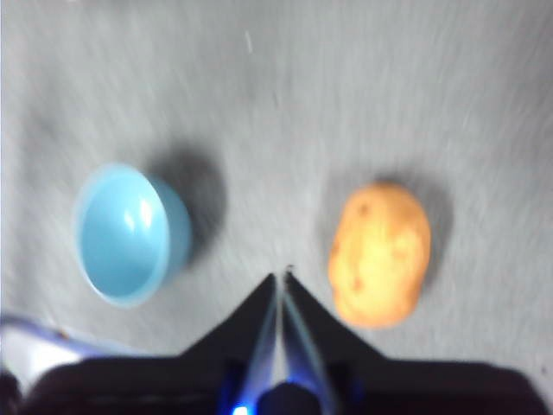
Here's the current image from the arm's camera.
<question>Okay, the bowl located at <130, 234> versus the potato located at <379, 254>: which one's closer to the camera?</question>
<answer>The potato.</answer>
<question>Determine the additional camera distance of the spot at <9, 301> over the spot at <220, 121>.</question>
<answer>169 millimetres.</answer>
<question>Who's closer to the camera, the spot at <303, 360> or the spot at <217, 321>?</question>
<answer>The spot at <303, 360>.</answer>
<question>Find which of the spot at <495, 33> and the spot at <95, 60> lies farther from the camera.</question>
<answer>The spot at <95, 60>.</answer>
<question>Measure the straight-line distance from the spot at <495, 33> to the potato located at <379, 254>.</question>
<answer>164 millimetres.</answer>
